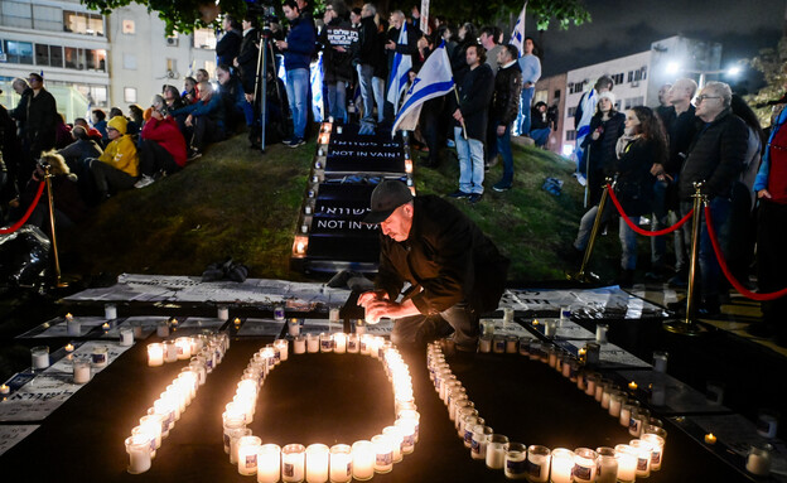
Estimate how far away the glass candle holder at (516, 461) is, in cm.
252.1
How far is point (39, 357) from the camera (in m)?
3.64
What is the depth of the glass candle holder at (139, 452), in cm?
246.3
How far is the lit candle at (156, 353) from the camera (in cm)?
383.4
